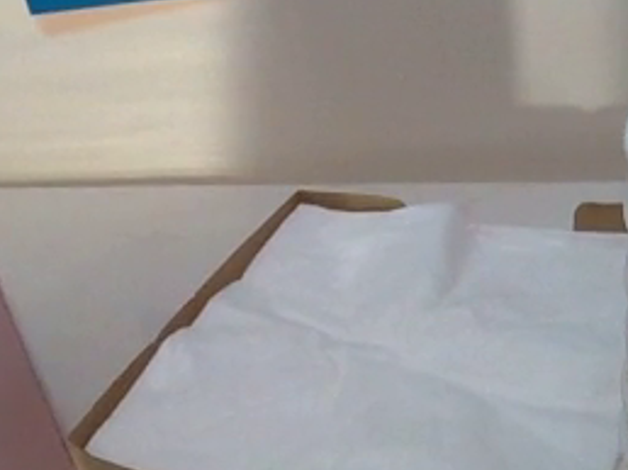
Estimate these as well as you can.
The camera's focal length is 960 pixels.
Seen from the camera, pixel (402, 463) lies at a depth of 34.3 centimetres.
In camera coordinates, pixel (580, 412) has a depth of 35.8 centimetres.
Pixel (337, 66) has a depth from the camera of 61.9 centimetres.
The camera is separated from pixel (395, 125) by 62.7 centimetres.
From the camera, pixel (407, 327) is more distant than pixel (436, 446) by 6.2 centimetres.
As the crow flies, pixel (488, 395) to pixel (580, 412) is 3.4 centimetres.
Pixel (488, 395) is at a depth of 37.1 centimetres.
